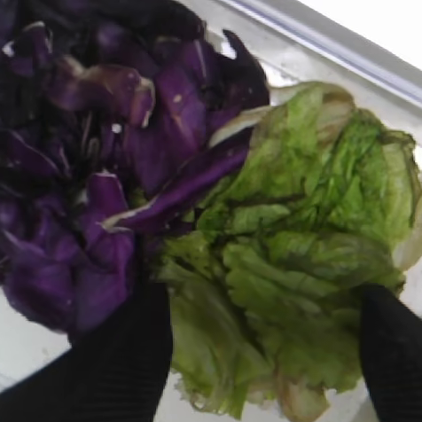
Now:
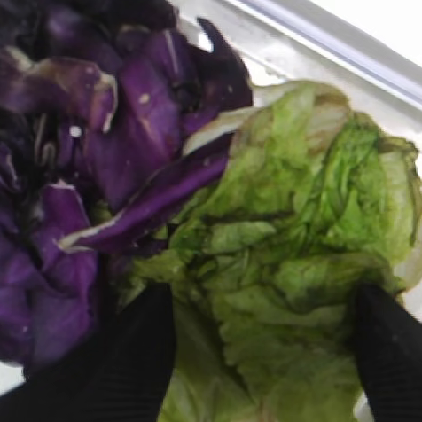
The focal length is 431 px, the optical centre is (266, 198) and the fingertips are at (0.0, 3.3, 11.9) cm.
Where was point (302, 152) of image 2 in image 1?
[313, 142]
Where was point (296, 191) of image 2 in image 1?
[307, 176]
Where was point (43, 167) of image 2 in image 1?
[88, 159]
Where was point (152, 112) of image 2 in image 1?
[184, 110]
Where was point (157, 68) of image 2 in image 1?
[188, 73]
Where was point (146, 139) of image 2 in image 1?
[178, 134]
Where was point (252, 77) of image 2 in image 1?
[269, 80]
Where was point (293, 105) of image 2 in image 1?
[304, 103]
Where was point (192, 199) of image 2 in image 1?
[217, 186]
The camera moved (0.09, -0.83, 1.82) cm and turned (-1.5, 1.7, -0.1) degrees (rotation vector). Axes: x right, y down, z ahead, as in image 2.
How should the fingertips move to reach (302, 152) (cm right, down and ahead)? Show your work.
In image 1: (313, 142)
Lens distortion: small
With the camera's turn undone = (313, 142) rotated by (1.5, -1.7, 0.1) degrees = (300, 131)
Parallax in y = 131 - 152 = -21 px
Pixels from centre = 131 - 198 = -67 px
Depth = (focal length * move down - pixels from centre * move ahead) / parallax = (431 * (-0.83) - (-67) * 1.82) / (-21) = (-357.73 - (-121.94)) / (-21) = -235.79 / (-21) = 11.2 cm
Right of the camera = (x - centre x) * depth / focal length = (302 - 266) * 11.2 / 431 = 0.9 cm
Down from the camera = (y - centre y) * depth / focal length = (152 - 198) * 11.2 / 431 = -1.2 cm
Offset = (right, down, depth) - fingertips = (0.9, -1.2, 11.2) - (0.0, 3.3, 11.9) = (0.9, -4.5, -0.7) cm
Between the fingers? no
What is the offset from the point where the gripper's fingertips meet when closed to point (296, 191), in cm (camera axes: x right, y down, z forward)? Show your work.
In image 1: (307, 176)
Lens distortion: small
With the camera's turn undone = (307, 176) rotated by (1.5, -1.7, 0.1) degrees = (294, 165)
Parallax in y = 165 - 191 = -26 px
Pixels from centre = 165 - 198 = -33 px
Depth = (focal length * move down - pixels from centre * move ahead) / parallax = (431 * (-0.83) - (-33) * 1.82) / (-26) = (-357.73 - (-60.06)) / (-26) = -297.67 / (-26) = 11.4 cm
Right of the camera = (x - centre x) * depth / focal length = (296 - 266) * 11.4 / 431 = 0.8 cm
Down from the camera = (y - centre y) * depth / focal length = (191 - 198) * 11.4 / 431 = -0.2 cm
Offset = (right, down, depth) - fingertips = (0.8, -0.2, 11.4) - (0.0, 3.3, 11.9) = (0.8, -3.5, -0.5) cm
Between the fingers? no
